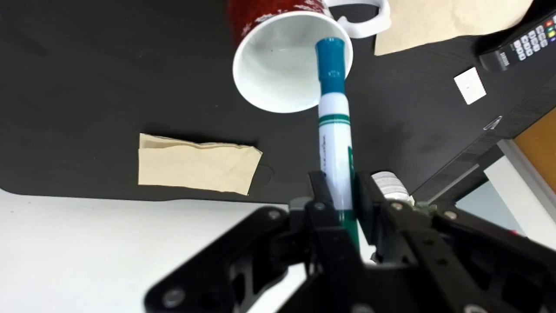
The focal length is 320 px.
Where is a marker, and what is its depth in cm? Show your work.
Location: (335, 128)
Edges: (319, 145), (351, 143)
Size in pixels = sqrt((351 - 319)^2 + (145 - 143)^2) = 32 px
True size: about 1.7 cm
Depth = focal length * true size / size in pixels = 320 * 1.7 / 32 = 17.0 cm
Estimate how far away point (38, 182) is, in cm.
44.5
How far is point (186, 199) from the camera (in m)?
0.544
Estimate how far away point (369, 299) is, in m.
0.073
